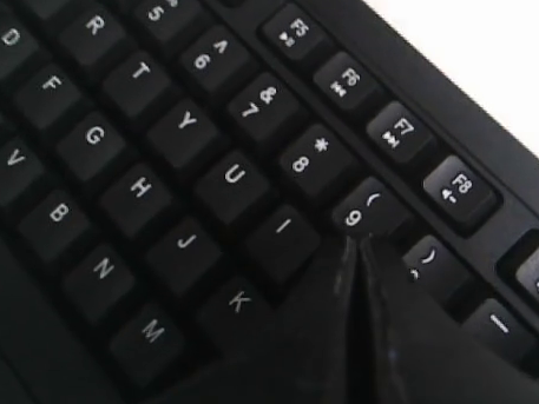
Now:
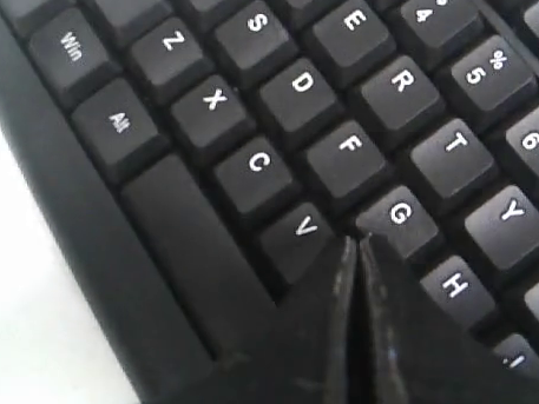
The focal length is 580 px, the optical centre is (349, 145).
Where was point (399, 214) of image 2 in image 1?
[94, 137]
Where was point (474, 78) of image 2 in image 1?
[154, 14]
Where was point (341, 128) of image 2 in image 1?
[43, 71]
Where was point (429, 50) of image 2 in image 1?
out of view
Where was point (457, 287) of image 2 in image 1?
[142, 190]
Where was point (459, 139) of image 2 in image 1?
[142, 67]
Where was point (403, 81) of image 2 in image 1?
[95, 24]
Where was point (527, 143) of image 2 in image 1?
[198, 62]
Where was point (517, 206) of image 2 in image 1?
[190, 116]
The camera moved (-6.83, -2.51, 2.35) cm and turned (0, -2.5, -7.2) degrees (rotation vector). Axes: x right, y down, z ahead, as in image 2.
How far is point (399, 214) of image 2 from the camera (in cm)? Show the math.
Match in image 1: (94, 137)
Lens distortion: small
Without the rotation = (94, 137) rotated by (0, 2.5, 7.2) degrees = (127, 107)
Shift in x = 127 - 399 = -272 px
Pixels from centre = 127 - 349 = -222 px
Depth = (focal length * move right - pixels from centre * move ahead) / shift = (580 * (-6.83) - (-222) * 2.35) / (-272) = (-3961.4 - (-521.7)) / (-272) = -3439.7 / (-272) = 12.6 cm
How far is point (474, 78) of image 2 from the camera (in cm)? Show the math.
Match in image 1: (154, 14)
Lens distortion: small
Without the rotation = (154, 14) rotated by (0, 2.5, 7.2) degrees = (199, -6)
Shift in x = 199 - 474 = -275 px
Pixels from centre = 199 - 349 = -150 px
Depth = (focal length * move right - pixels from centre * move ahead) / shift = (580 * (-6.83) - (-150) * 2.35) / (-275) = (-3961.4 - (-352.5)) / (-275) = -3608.9 / (-275) = 13.1 cm
